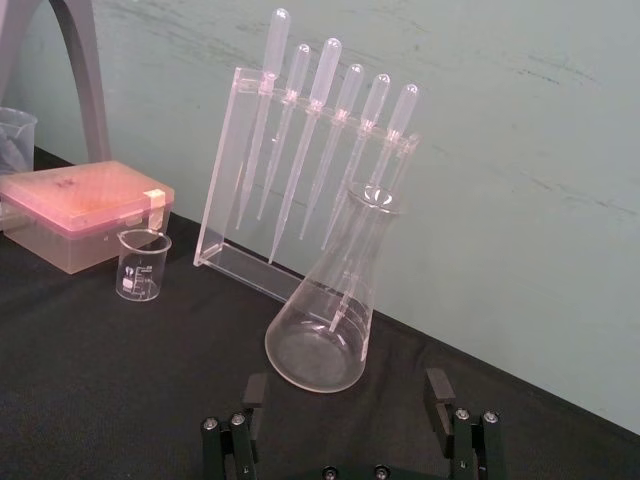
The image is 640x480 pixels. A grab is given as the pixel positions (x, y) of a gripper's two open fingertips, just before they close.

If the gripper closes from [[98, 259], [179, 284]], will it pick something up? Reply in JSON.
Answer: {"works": true}

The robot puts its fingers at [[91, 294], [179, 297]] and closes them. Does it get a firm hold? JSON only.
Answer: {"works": false, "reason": "slips"}

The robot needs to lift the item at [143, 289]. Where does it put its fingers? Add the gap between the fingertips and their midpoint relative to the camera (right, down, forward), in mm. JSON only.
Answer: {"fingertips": [[99, 266], [179, 274]], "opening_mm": 62, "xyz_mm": [-153, 20, 327]}

